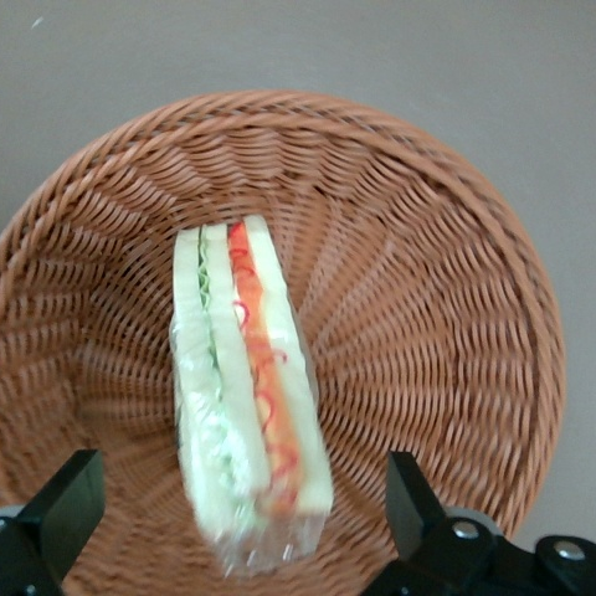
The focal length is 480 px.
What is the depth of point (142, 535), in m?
0.276
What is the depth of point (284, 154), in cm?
23.7
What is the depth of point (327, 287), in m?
0.270
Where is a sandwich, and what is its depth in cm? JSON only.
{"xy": [246, 397], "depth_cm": 18.2}
